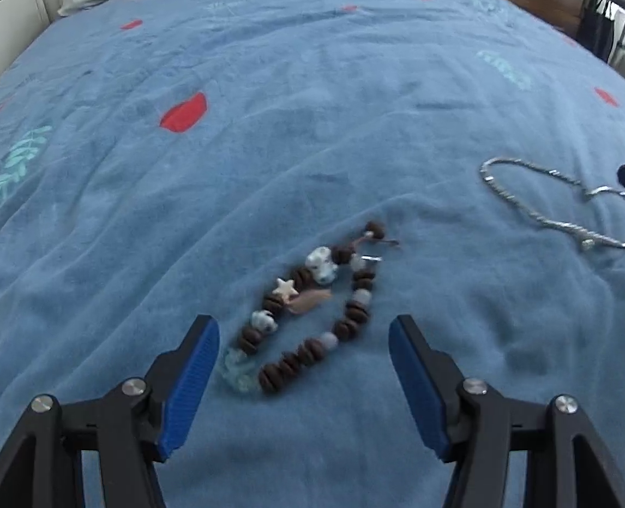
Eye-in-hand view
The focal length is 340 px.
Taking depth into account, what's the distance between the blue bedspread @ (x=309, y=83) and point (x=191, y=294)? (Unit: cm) 19.3
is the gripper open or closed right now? open, nothing held
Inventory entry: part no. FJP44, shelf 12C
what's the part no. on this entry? FJP44
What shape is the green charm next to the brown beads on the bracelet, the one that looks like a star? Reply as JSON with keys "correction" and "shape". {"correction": "the star charm is pale cream or beige, not green", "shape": "star"}
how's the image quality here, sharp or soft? It's a bit soft and grainy, but the main objects are still easy to make out.
